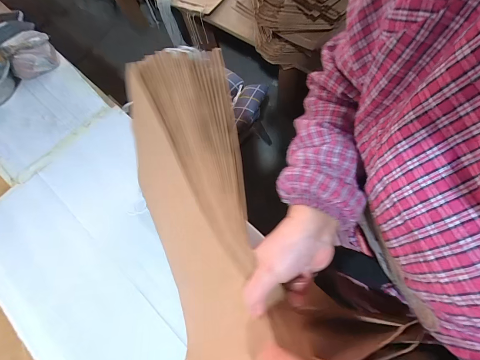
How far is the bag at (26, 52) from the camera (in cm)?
83.3
